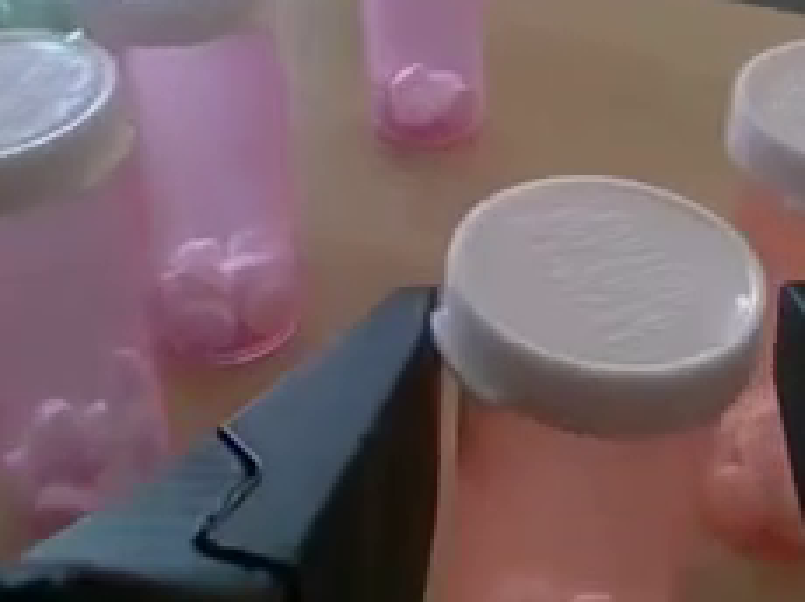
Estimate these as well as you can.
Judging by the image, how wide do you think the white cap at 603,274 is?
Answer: 0.026 m.
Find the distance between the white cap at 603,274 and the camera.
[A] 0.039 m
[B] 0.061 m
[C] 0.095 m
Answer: [C] 0.095 m
